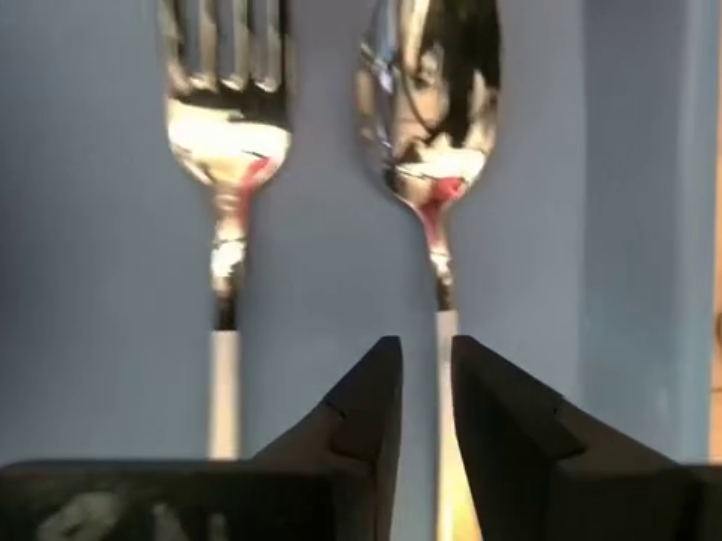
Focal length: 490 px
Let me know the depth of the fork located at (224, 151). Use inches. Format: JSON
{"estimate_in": 4.2}

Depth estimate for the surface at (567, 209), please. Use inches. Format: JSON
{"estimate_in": 4.8}

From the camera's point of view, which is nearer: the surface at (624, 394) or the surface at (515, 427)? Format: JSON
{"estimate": "surface at (515, 427)"}

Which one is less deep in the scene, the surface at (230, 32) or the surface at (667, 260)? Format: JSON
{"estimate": "surface at (230, 32)"}

